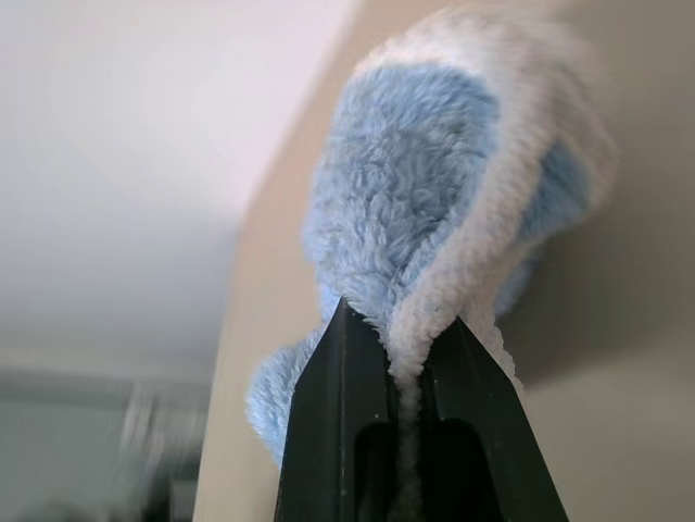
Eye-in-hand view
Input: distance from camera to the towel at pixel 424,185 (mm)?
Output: 78 mm
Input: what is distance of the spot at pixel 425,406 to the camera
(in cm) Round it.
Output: 6 cm
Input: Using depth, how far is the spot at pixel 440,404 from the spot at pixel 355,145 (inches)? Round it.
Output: 2 in
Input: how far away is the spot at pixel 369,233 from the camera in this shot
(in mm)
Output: 77 mm
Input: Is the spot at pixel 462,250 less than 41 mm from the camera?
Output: Nope
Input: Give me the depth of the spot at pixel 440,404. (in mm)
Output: 60 mm
